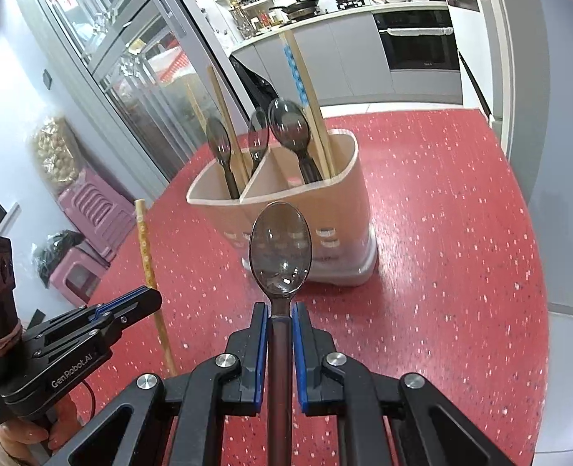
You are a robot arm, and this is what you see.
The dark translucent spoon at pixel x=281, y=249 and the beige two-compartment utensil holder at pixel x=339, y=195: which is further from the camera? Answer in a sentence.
Ranking the dark translucent spoon at pixel x=281, y=249 and the beige two-compartment utensil holder at pixel x=339, y=195 by depth, the farther comes out as the beige two-compartment utensil holder.
